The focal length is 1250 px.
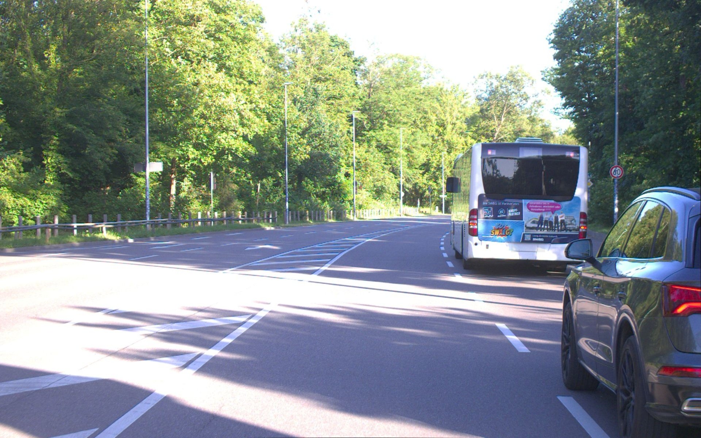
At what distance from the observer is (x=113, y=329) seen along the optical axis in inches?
587

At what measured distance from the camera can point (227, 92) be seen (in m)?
70.3

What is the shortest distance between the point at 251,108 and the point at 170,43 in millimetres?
5461

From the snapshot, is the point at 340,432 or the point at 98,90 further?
the point at 98,90

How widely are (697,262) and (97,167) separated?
5726 cm

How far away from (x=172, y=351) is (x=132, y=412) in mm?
3725

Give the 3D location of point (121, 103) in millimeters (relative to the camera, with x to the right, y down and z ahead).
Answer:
(-10557, -5166, 58331)

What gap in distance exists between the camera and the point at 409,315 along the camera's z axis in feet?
58.3

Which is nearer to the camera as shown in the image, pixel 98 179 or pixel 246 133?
pixel 98 179

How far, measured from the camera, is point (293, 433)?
8.50 metres

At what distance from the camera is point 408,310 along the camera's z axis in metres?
18.6

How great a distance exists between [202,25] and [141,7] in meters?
15.0

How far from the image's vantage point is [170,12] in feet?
220

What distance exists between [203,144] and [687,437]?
64485 millimetres

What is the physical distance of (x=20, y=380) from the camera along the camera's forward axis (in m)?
10.6

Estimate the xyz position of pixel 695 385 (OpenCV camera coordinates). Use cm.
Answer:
(176, 86, 633)

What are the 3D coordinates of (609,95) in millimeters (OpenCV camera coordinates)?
(15503, -7018, 74230)

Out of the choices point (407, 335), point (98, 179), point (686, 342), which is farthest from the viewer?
point (98, 179)

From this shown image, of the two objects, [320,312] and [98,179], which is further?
[98,179]

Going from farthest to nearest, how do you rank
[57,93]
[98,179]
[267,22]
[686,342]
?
1. [267,22]
2. [98,179]
3. [57,93]
4. [686,342]

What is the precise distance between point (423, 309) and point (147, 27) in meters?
41.7

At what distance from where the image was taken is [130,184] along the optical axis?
2483 inches

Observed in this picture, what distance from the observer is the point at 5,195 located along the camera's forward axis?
50047mm
